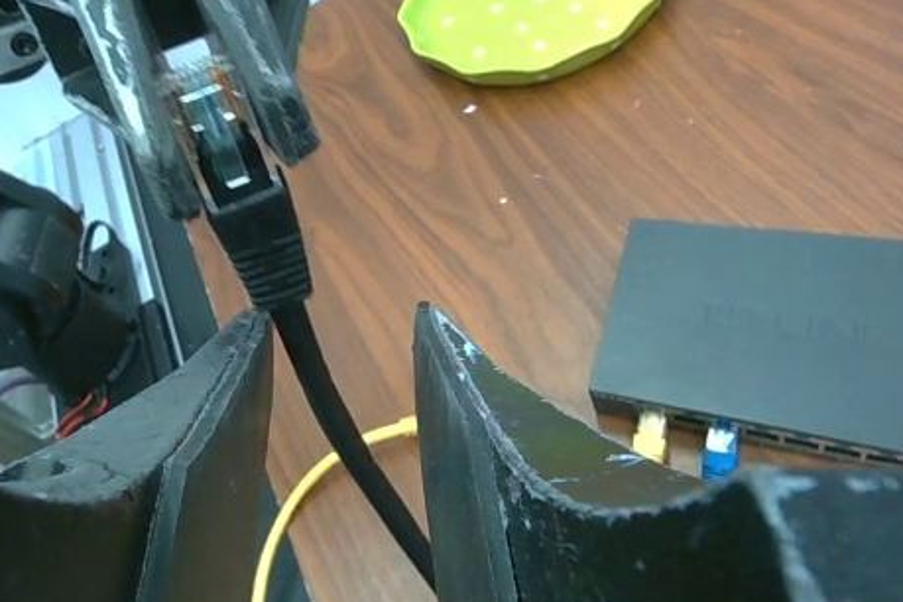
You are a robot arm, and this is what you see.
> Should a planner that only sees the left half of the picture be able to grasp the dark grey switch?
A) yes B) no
B) no
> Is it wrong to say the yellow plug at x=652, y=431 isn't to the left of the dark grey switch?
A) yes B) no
A) yes
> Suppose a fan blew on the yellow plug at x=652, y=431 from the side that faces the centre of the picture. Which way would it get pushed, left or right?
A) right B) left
A) right
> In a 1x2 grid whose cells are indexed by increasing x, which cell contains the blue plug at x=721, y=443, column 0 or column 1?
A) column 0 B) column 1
B) column 1
